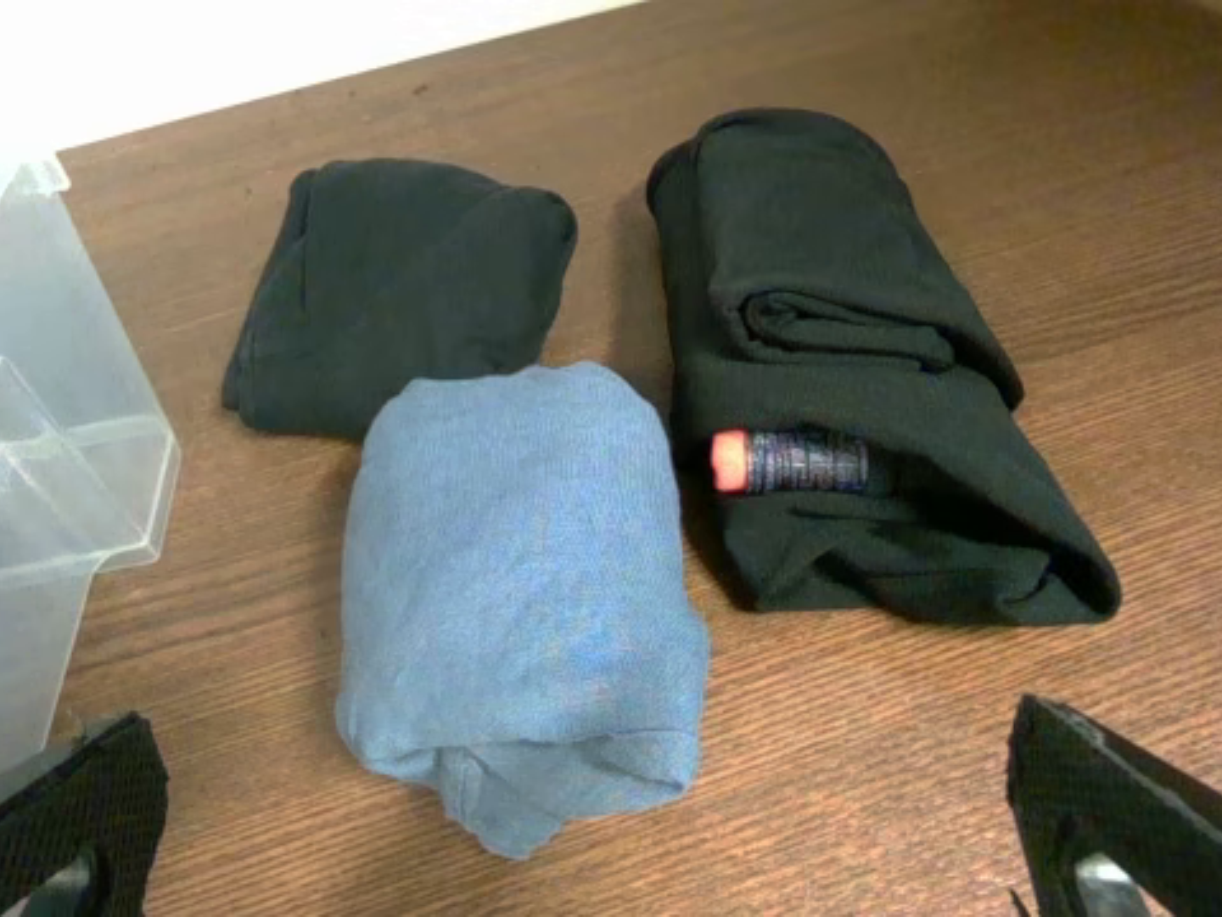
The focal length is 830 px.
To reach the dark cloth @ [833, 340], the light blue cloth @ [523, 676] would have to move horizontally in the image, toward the right.
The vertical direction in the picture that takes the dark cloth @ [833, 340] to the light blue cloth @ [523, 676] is down.
